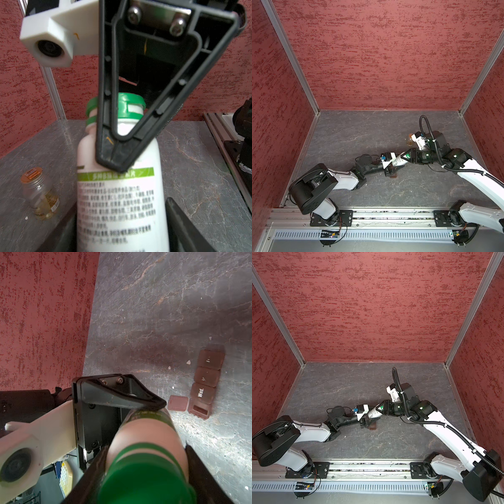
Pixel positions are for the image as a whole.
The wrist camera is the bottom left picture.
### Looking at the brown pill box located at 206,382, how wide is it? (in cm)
2.7 cm.

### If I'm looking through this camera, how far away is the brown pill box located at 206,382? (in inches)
9.8 in.

